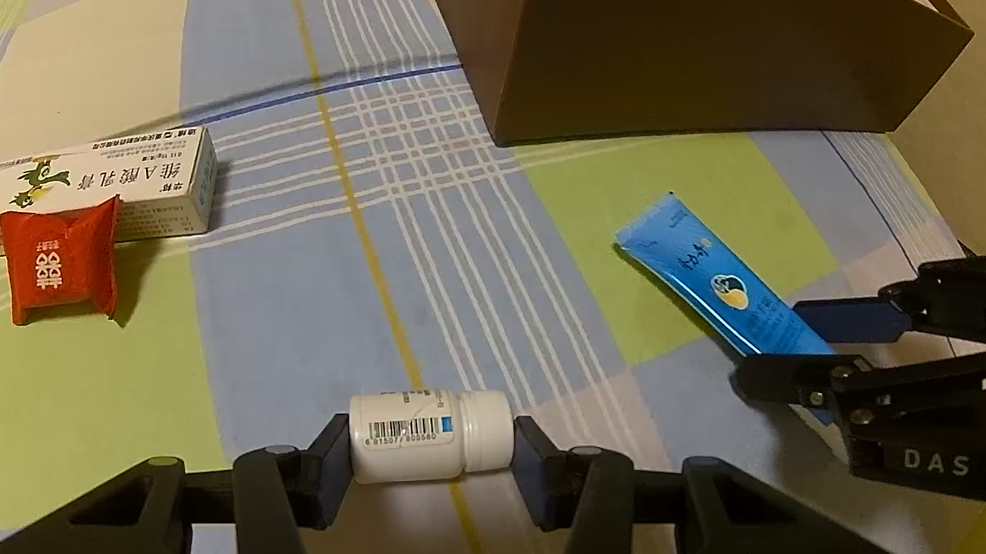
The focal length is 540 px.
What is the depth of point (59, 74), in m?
0.24
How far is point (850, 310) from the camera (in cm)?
16.8
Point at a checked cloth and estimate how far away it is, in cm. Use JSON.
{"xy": [306, 287], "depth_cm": 19.7}
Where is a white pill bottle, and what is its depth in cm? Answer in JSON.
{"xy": [429, 435], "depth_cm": 14.5}
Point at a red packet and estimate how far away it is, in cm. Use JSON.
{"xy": [61, 265], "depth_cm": 16.7}
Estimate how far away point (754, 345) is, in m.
0.18
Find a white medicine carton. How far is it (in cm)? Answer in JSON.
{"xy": [97, 186], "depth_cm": 18.3}
